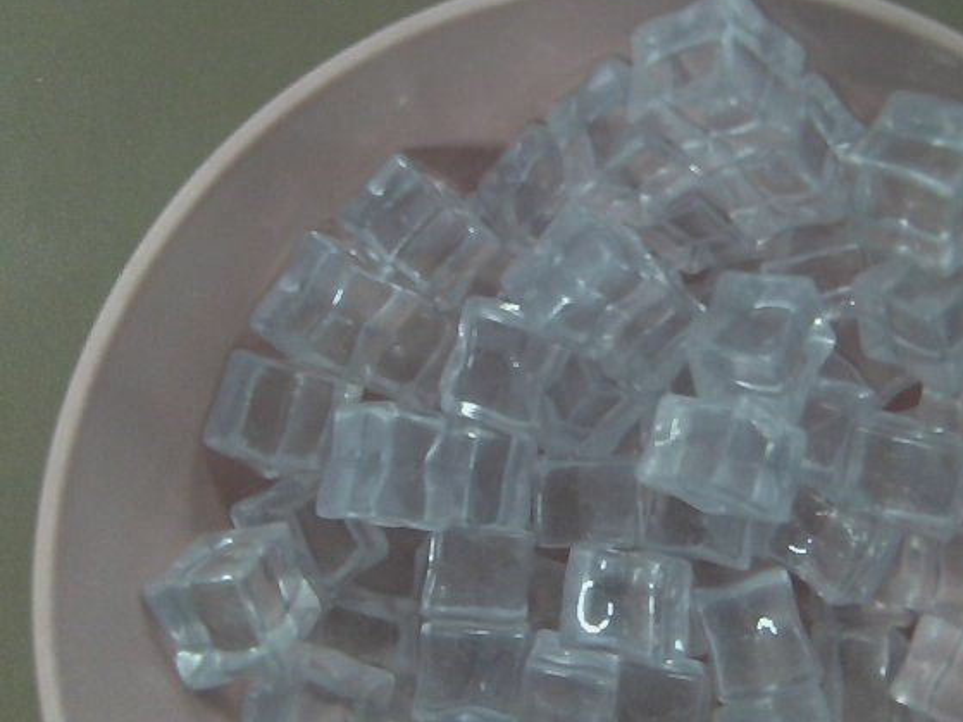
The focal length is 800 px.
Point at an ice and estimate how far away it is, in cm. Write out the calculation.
Position in the image: (235, 602)
Edges: (206, 534), (259, 672)
Span in the image = √((259 - 206)² + (672 - 534)²) = 148 px
Physical span ≈ 2.9 cm
Distance = focal length × physical span / span in the image = 800 × 2.9 / 148 = 15.7 cm
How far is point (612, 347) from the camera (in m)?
0.16
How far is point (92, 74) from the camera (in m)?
0.24
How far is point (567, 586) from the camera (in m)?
0.17
